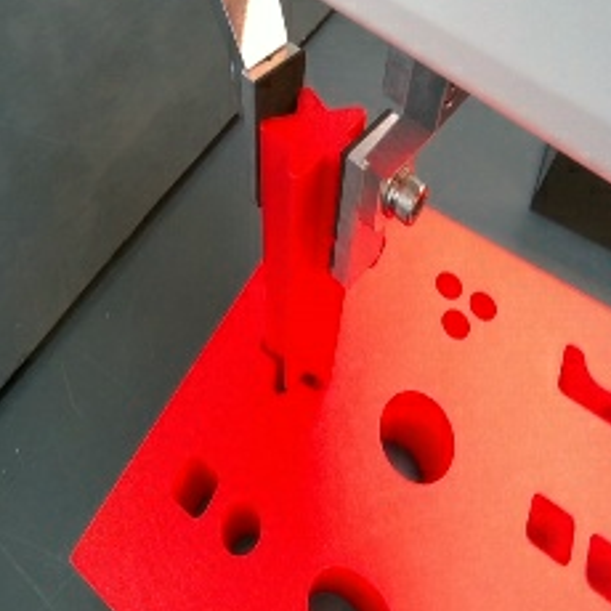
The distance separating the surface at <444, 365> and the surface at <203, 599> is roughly six inches.
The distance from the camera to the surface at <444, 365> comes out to nine inches.
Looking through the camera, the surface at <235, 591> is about seven inches away.
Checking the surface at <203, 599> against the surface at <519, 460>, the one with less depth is the surface at <203, 599>.
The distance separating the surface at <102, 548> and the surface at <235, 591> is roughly two inches.
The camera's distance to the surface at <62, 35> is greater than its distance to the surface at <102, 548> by four inches.
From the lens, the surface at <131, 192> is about twelve inches away.
